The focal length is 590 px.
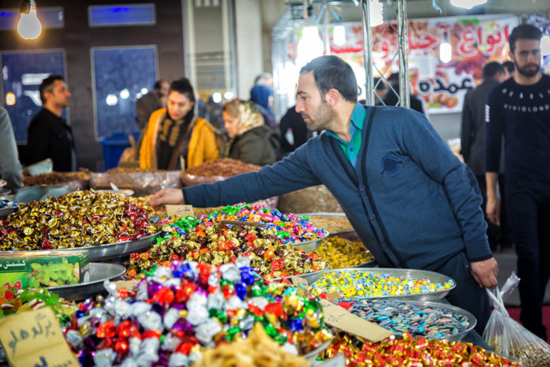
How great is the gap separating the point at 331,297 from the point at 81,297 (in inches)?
26.3

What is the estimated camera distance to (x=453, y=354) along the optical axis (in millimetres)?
1370

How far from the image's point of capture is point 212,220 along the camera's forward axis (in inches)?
87.4

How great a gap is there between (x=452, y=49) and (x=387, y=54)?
1073mm

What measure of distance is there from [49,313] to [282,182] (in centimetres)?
156

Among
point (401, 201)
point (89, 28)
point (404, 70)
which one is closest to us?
point (401, 201)

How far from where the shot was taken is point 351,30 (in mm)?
9352

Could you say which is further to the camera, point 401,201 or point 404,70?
point 404,70

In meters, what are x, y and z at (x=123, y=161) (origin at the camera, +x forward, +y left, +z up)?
(4.53, 1.17, 0.17)

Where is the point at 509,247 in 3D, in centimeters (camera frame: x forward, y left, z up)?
(655, -261, -72)

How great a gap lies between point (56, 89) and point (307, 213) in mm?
2998

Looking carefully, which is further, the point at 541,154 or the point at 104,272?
the point at 541,154

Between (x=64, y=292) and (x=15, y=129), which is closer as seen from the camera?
(x=64, y=292)

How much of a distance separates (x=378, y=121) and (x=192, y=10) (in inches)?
338

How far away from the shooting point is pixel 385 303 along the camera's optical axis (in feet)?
5.66

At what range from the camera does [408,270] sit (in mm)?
2061

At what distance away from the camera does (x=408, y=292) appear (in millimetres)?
1868

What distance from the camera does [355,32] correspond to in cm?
937

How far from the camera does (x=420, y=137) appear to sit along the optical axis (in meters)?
2.18

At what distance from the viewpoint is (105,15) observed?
9945 millimetres

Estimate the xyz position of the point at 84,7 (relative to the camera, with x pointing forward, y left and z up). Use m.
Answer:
(9.93, 3.22, 2.96)

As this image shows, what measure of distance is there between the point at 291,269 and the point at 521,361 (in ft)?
2.10

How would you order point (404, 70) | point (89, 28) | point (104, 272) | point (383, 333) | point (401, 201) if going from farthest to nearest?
point (89, 28) > point (404, 70) > point (401, 201) > point (104, 272) > point (383, 333)
